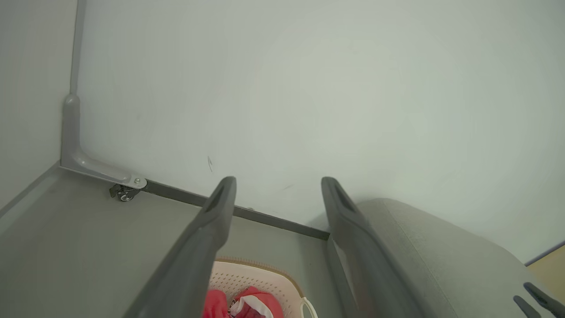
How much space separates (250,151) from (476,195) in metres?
0.94

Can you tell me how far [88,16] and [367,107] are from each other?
2.220ft

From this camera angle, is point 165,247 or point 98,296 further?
point 165,247

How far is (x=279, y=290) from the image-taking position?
1.709 feet

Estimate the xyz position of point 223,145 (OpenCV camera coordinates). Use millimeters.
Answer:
(-171, -22, 625)

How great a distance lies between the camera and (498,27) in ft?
1.66

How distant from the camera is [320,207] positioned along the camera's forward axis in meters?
0.82

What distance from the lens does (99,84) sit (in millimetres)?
489

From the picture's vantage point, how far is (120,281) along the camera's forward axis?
46.6 cm

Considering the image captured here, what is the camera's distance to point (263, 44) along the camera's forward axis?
0.49 meters

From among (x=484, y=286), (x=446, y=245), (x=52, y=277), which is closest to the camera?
(x=52, y=277)

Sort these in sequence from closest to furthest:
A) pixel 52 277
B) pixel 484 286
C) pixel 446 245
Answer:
pixel 52 277 → pixel 484 286 → pixel 446 245

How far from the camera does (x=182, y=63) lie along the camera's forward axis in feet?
1.62

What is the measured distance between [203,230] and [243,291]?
55.1 centimetres

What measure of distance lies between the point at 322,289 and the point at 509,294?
503 mm

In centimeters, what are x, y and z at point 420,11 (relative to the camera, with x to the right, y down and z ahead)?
(31.5, -32.6, 47.8)

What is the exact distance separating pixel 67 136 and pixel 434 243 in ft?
3.16

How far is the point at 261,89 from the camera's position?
0.55m

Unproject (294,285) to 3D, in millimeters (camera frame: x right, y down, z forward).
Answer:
(26, 310, 504)

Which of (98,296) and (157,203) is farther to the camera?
(157,203)

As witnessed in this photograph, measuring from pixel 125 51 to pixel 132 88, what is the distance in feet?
0.27

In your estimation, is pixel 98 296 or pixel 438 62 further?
pixel 438 62

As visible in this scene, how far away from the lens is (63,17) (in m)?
0.36
